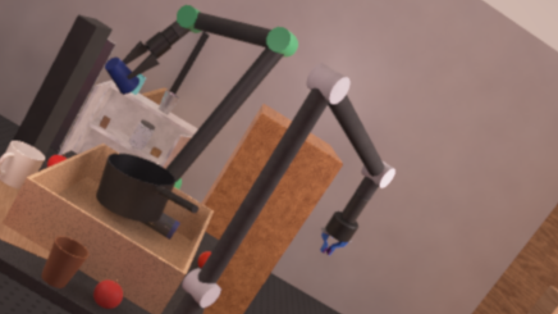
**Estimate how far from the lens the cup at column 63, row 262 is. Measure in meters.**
Roughly 1.18 meters from the viewpoint.

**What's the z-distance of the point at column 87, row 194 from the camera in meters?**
About 1.76 meters.

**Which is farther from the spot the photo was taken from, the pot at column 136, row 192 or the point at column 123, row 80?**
I think the point at column 123, row 80.

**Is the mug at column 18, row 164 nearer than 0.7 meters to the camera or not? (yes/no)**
no

